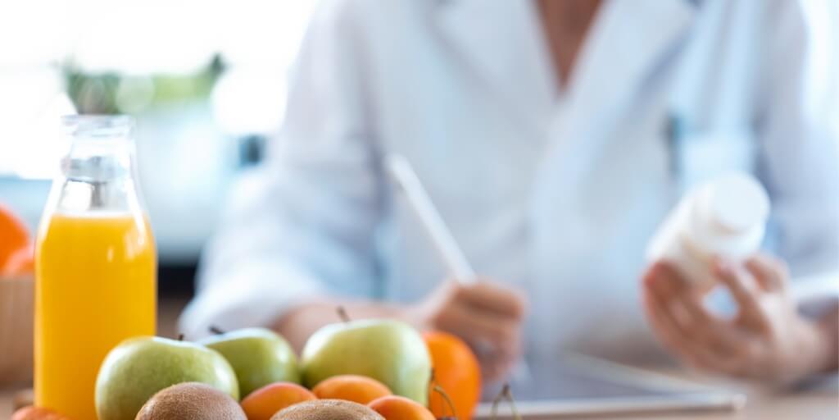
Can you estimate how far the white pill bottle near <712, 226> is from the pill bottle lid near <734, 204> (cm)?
2.2 cm
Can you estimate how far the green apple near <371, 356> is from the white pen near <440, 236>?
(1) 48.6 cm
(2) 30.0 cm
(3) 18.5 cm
2
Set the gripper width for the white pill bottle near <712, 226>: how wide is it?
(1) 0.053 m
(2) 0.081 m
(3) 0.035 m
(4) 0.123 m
1
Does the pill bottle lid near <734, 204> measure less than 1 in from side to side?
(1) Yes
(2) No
2
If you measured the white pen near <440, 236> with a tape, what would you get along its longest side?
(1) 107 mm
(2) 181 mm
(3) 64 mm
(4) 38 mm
2
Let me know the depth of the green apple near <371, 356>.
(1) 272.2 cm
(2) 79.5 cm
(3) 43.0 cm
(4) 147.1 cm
2
